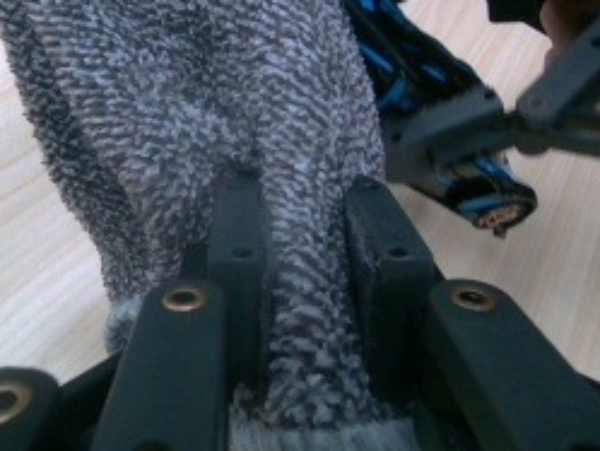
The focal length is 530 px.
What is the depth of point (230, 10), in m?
0.107
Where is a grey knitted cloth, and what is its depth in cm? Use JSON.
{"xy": [181, 49], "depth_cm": 11.1}
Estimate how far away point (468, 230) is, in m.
0.283
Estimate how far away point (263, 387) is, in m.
0.082
